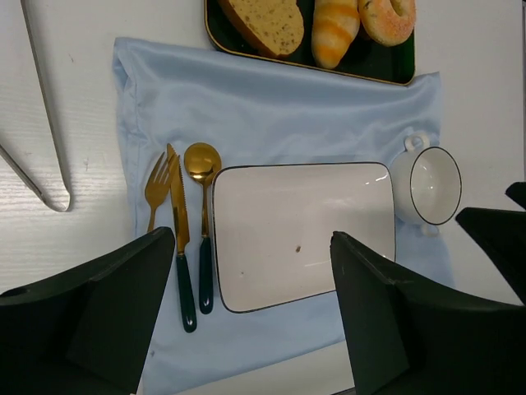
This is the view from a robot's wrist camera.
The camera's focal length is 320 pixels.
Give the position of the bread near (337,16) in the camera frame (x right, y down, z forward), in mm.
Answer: (90, -223, 389)
